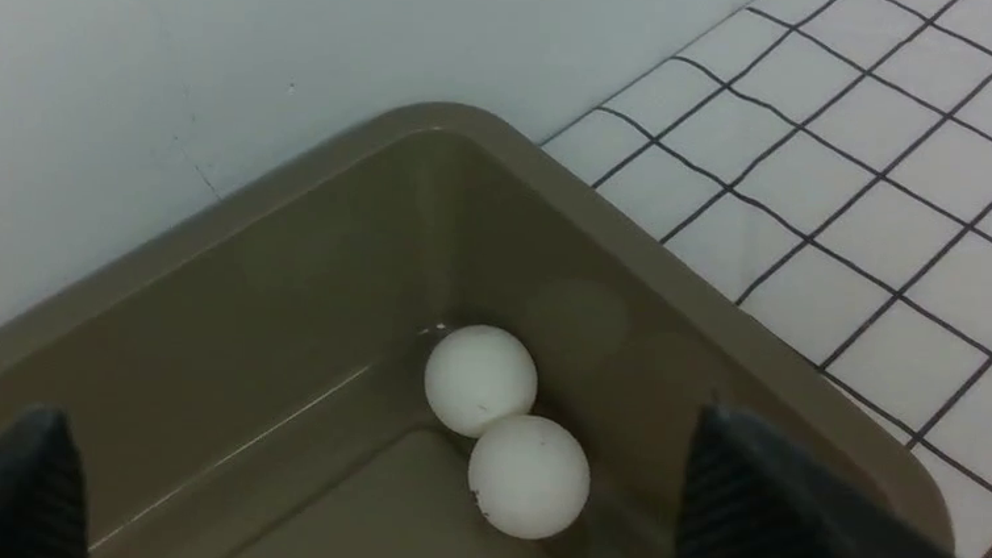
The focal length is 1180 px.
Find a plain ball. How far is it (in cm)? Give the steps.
Location: (482, 369)
Opposite edges: (427, 402), (528, 353)
Apparent span = √((528 - 427)² + (402 - 353)²) = 112 px
Real span ≈ 3.9 cm
Depth = focal length · real span / apparent span = 1180 · 3.9 / 112 = 41.1 cm
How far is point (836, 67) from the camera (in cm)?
54.3
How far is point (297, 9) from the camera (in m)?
0.390
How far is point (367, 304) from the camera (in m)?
0.445
